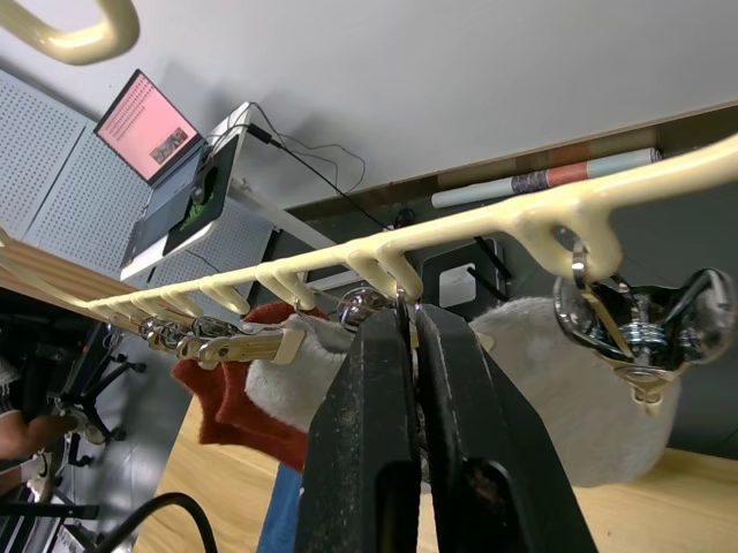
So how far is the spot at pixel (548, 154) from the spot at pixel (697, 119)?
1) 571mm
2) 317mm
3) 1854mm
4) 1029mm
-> 2
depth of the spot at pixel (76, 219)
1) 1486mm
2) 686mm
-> 1
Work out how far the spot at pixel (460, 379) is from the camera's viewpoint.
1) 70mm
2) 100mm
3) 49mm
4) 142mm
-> 1
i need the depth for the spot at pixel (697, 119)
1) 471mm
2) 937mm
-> 2
